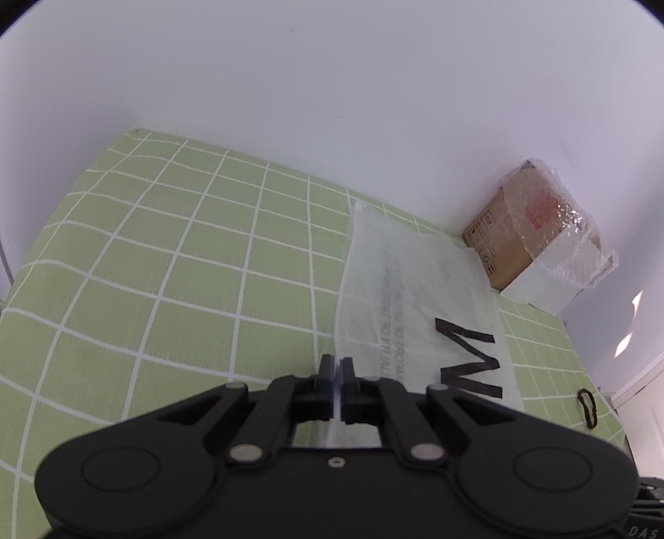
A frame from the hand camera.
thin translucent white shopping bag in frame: Yes.
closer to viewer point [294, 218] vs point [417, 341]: Point [417, 341].
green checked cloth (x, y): [186, 270]
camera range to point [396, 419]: 72 mm.
